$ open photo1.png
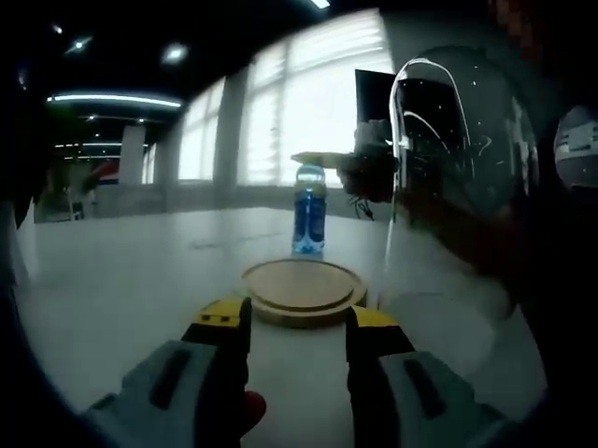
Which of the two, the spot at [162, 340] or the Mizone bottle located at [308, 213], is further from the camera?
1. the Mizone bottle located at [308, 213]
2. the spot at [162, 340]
1

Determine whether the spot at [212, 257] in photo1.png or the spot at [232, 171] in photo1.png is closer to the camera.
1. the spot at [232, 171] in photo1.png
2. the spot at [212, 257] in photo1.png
2

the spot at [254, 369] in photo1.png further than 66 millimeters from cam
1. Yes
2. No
1

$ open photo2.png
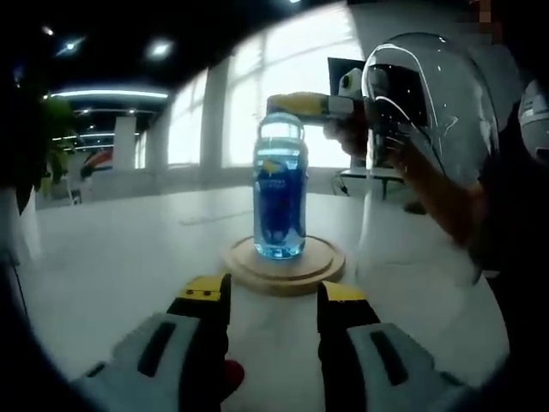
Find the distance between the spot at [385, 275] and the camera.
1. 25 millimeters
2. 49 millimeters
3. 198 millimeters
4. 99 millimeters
3

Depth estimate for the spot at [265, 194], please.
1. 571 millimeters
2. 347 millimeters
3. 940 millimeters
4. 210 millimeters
4

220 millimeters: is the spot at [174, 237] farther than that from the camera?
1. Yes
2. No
1

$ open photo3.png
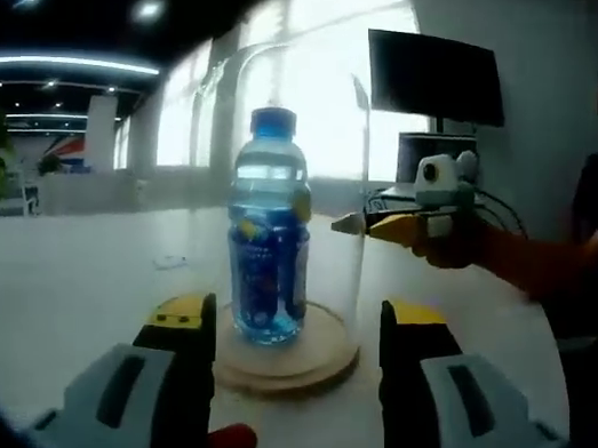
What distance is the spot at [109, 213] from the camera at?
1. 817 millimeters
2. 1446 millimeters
1

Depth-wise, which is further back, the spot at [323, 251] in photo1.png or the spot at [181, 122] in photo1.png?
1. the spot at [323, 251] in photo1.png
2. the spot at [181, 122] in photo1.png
2

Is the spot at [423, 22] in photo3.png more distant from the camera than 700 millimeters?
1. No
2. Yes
2

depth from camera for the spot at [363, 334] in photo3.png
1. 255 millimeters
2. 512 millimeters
1

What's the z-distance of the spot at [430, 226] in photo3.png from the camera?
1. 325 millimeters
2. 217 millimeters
2

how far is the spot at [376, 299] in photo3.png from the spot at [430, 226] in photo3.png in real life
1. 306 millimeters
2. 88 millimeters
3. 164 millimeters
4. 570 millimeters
3

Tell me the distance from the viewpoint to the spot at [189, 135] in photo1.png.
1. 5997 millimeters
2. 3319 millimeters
2

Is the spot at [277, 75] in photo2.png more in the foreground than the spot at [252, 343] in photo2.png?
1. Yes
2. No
2

